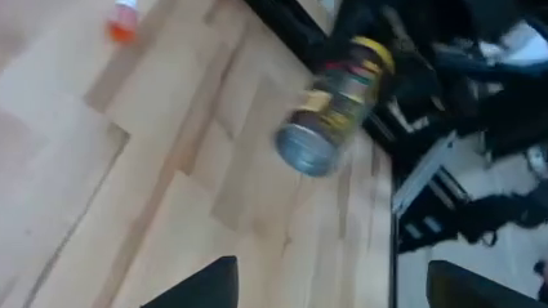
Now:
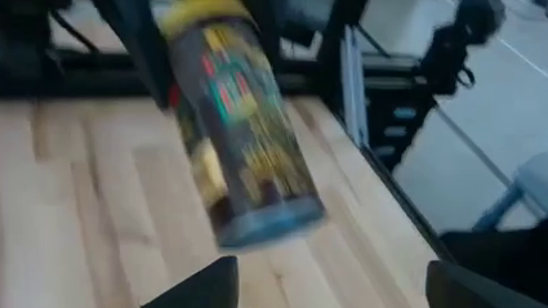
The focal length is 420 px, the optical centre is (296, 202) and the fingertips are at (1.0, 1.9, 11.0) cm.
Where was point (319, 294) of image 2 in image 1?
[303, 274]
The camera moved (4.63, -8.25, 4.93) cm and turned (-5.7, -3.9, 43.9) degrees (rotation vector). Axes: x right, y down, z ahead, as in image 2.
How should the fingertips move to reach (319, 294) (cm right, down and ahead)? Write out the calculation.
In image 1: (303, 274)
Lens distortion: small
Corrected for the turn = (303, 274) rotated by (5.7, 3.9, -43.9) degrees = (361, 201)
Parallax in y = 201 - 294 = -93 px
Pixels from centre = 201 - 202 = -1 px
Depth = (focal length * move down - pixels from centre * move ahead) / parallax = (420 * (-8.25) - (-1) * 4.93) / (-93) = (-3465 - (-4.93)) / (-93) = -3460.07 / (-93) = 37.2 cm
Right of the camera = (x - centre x) * depth / focal length = (319 - 296) * 37.2 / 420 = 2.0 cm
Down from the camera = (y - centre y) * depth / focal length = (294 - 202) * 37.2 / 420 = 8.1 cm
From the fingertips = (right, down, depth) - fingertips = (2.0, 8.1, 37.2) - (1.0, 1.9, 11.0) = (1.0, 6.2, 26.2) cm
Would closing now pinch that exact spot? no
